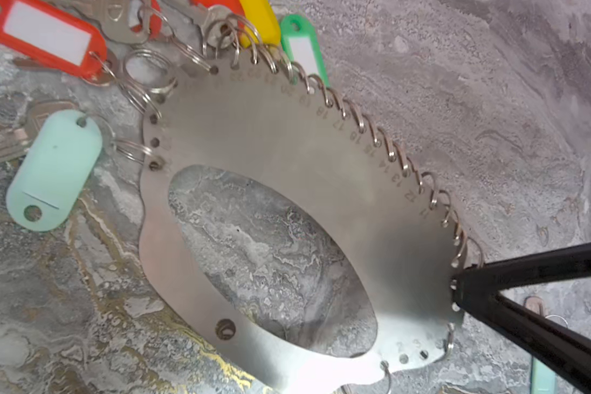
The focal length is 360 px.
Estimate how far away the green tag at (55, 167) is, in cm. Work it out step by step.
True size ≈ 5.0 cm
Opposite edges: (25, 227), (84, 113)
Size in the image = √((84 - 25)² + (227 - 113)²) = 128 px
Distance from the camera = focal length · true size / size in the image = 360 · 5.0 / 128 = 14.1 cm
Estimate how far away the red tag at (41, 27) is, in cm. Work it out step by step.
True size ≈ 2.3 cm
Opposite edges: (27, 56), (52, 6)
Size in the image = √((52 - 27)² + (56 - 6)²) = 56 px
Distance from the camera = focal length · true size / size in the image = 360 · 2.3 / 56 = 14.8 cm
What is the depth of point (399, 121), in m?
0.22
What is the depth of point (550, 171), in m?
0.27
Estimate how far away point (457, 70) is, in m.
0.24
